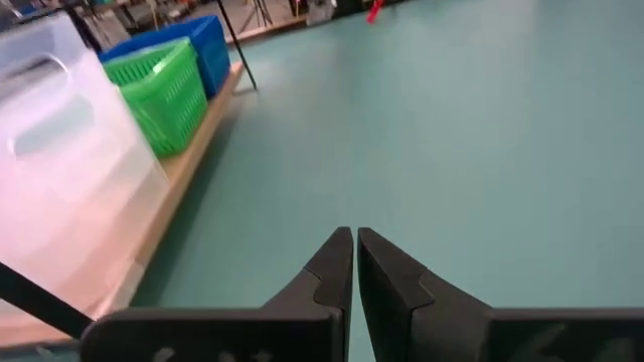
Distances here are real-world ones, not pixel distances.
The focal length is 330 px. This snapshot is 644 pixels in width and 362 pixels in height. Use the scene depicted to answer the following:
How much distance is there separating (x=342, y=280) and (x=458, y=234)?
177 mm

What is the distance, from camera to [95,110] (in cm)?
20.4

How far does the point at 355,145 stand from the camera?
32.7 cm

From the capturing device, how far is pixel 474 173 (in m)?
0.258

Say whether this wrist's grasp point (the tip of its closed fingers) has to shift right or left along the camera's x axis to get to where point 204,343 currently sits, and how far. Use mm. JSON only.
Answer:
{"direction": "left", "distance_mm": 23}

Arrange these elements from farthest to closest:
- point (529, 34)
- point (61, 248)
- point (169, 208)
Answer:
point (529, 34), point (169, 208), point (61, 248)

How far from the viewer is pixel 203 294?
0.797 feet

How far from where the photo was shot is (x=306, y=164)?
32.5 cm

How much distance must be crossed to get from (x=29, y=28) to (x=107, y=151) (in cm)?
7.4

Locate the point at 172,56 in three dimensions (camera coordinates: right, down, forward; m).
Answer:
(-0.142, -0.119, 0.302)

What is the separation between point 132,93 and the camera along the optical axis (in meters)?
0.256

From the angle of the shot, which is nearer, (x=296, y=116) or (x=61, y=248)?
(x=61, y=248)

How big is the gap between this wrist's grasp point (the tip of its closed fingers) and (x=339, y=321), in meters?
0.073

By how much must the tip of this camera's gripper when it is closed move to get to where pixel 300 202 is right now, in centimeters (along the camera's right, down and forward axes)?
(-3.2, -0.3, 17.8)

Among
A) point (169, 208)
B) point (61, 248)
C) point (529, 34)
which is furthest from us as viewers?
point (529, 34)

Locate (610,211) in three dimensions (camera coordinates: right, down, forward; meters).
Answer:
(0.181, 0.018, 0.205)

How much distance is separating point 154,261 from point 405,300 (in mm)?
278

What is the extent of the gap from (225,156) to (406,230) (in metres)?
0.232

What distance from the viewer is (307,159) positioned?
1.087 ft

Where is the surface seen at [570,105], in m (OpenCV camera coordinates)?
(0.218, -0.070, 0.286)

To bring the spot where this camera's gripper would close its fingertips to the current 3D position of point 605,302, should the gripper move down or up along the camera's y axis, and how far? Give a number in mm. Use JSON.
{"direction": "down", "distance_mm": 43}

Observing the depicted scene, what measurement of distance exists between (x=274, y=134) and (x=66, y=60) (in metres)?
0.217

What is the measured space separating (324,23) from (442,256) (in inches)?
22.91

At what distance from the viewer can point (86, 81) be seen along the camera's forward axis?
20.0 centimetres

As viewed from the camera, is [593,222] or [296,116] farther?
[296,116]

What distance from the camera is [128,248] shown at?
0.731ft

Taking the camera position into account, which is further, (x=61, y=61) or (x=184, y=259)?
(x=184, y=259)
